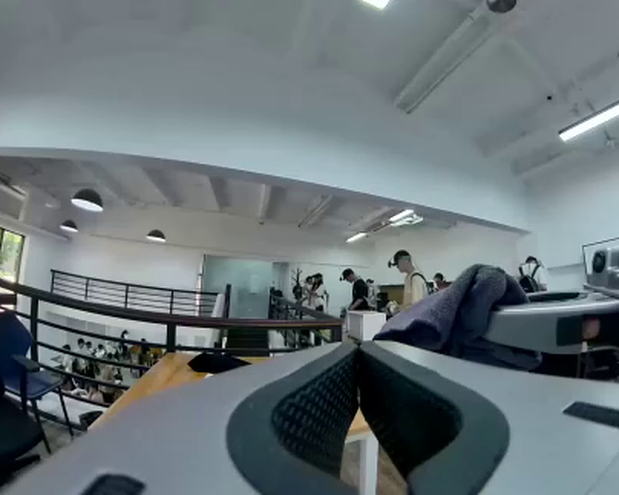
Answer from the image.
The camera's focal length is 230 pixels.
For this photo, is the spot at column 550, row 154 or the spot at column 157, row 132 closer to the camera? Reply in plain English.
Answer: Pretty sure it's the spot at column 157, row 132.
I need to know which is nearer the camera, the spot at column 451, row 173 or the spot at column 431, row 29. Reply in plain English.
Answer: The spot at column 431, row 29, it seems.
For this image, is the camera closer to the spot at column 555, row 117 or not, when compared with the spot at column 487, row 239? Yes or no?
Answer: Yes.
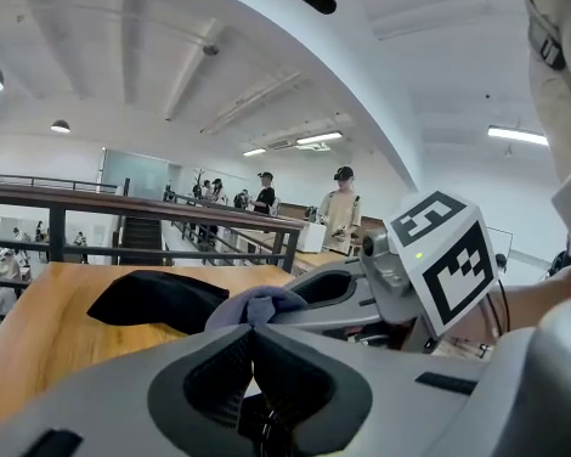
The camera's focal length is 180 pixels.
For this photo, is the spot at column 331, row 250 or the spot at column 389, row 258 closer to the camera? Reply in plain English.
Answer: Pretty sure it's the spot at column 389, row 258.
I need to know which is nearer the camera, the spot at column 295, row 320 or the spot at column 389, row 91. Reply in plain English.
Answer: The spot at column 295, row 320, it seems.
For this image, is the camera closer to the spot at column 235, row 137 or not, when compared with the spot at column 292, row 298? Yes or no?
Answer: No.
